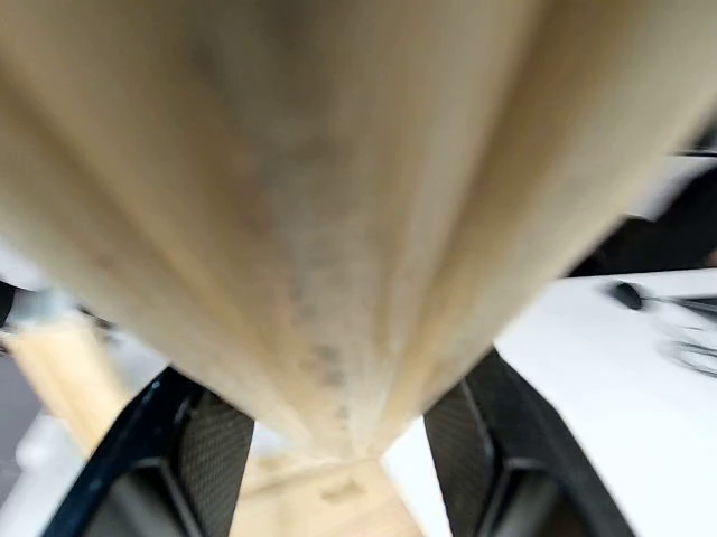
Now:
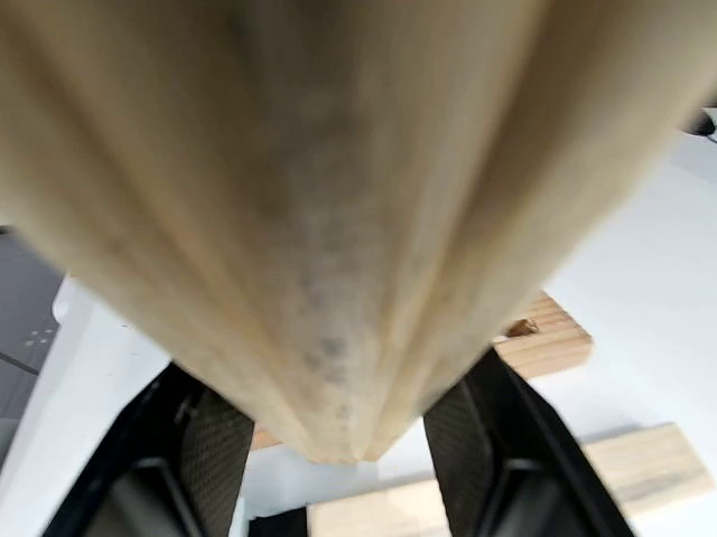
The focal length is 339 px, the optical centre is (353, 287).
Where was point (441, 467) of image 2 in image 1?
on the gripper
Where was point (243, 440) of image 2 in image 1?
on the gripper
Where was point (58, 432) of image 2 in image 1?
out of view
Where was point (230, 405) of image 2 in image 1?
on the gripper
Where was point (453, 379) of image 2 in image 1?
on the gripper
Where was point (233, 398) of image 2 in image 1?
on the gripper
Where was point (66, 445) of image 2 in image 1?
out of view
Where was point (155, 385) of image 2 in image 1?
on the gripper
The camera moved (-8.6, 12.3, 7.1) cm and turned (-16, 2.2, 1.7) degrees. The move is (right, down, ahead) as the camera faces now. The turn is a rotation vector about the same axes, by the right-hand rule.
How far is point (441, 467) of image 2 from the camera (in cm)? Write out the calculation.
Same point in image 1: it moves with the camera, so can't triangulate
Depth by eye ≈ 7.5 cm
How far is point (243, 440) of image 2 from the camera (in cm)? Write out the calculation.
Same point in image 1: it moves with the camera, so can't triangulate
Depth by eye ≈ 7.9 cm
